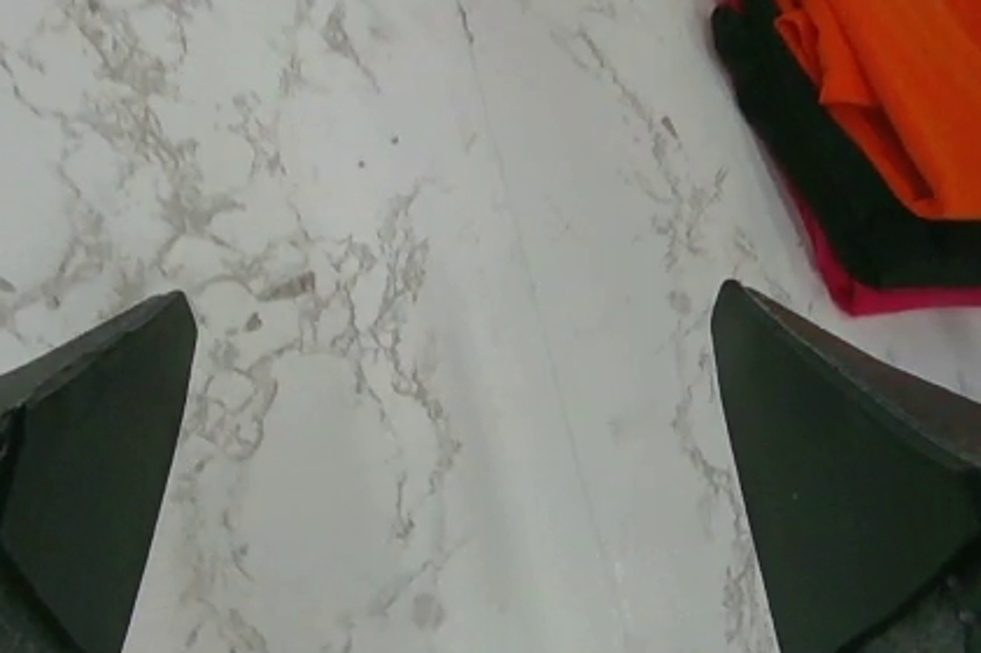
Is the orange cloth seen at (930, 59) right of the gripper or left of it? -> right
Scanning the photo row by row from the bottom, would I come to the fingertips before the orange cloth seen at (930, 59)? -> yes
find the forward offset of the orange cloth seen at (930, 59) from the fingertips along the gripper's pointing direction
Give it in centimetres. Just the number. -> 29.9
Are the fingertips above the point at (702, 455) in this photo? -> yes
